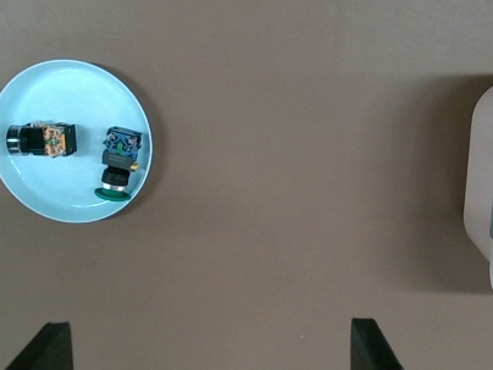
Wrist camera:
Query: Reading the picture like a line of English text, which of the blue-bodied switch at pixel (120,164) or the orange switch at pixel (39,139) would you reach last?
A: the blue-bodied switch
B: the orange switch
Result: A
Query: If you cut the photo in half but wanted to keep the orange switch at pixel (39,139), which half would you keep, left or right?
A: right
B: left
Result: B
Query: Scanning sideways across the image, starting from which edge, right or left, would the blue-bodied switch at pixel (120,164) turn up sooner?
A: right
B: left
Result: B
